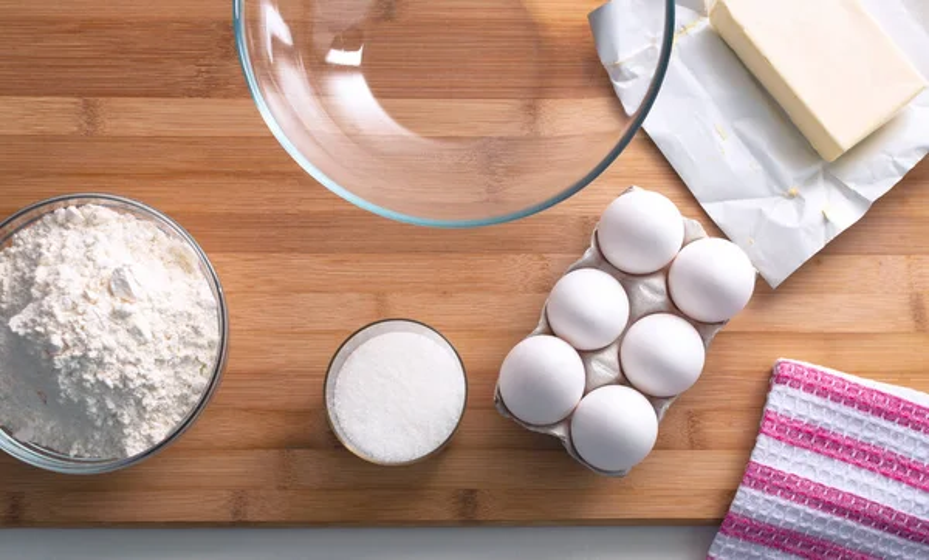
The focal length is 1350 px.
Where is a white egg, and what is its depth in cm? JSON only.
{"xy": [613, 427], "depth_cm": 67.8}
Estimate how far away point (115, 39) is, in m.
0.746
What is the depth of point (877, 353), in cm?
75.1
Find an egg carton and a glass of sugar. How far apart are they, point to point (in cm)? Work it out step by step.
Egg carton: at (609, 358), depth ≈ 71.0 cm
Glass of sugar: at (395, 392), depth ≈ 71.5 cm
Offset across the image ≈ 11.4 cm
Depth offset = 71.5 - 71.0 = 0.5 cm
Distance = √(offset across the image² + depth offset²) = √(11.4² + 0.5²) = 11.4 cm
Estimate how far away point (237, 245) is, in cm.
74.1
